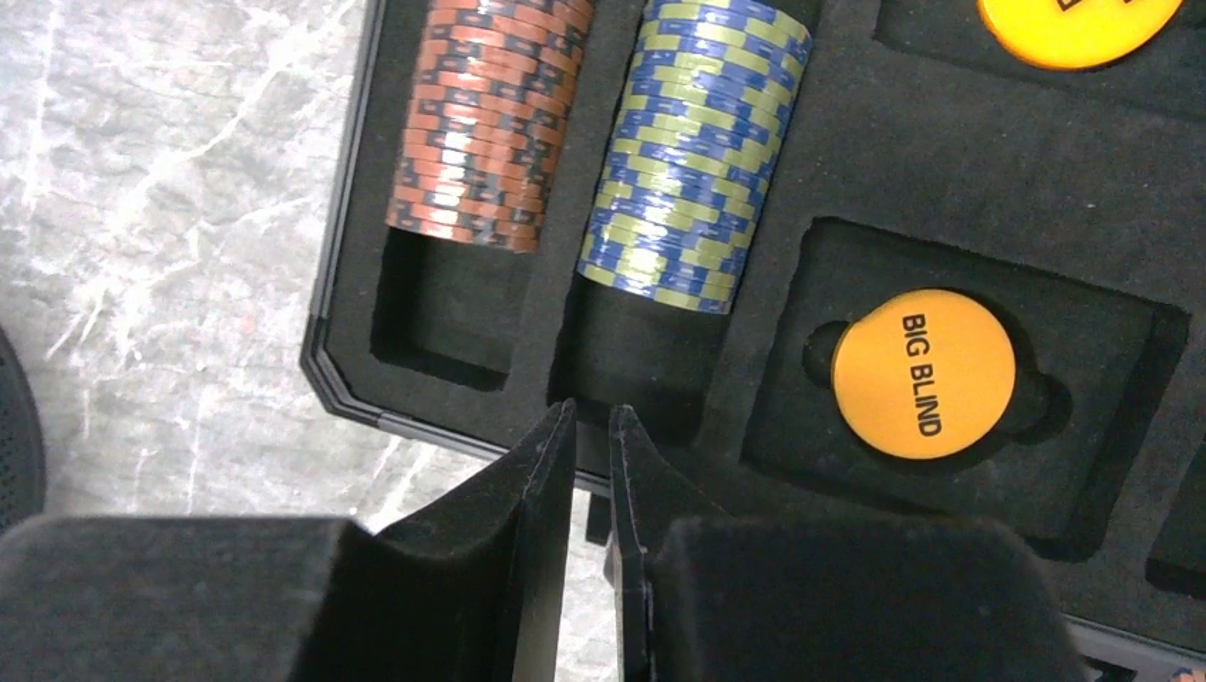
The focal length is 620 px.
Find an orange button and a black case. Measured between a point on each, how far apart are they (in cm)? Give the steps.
Orange button: pixel (923, 358), depth: about 16.7 cm
Black case: pixel (994, 178), depth: about 14.3 cm
Gap in the image plane: about 4.3 cm
Depth gap = 16.7 - 14.3 = 2.4 cm
Distance = sqrt(gap in the image plane^2 + depth gap^2) = sqrt(4.3^2 + 2.4^2) = 4.9 cm
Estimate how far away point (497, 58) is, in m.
0.137
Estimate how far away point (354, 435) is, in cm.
22.8
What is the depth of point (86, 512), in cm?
24.7
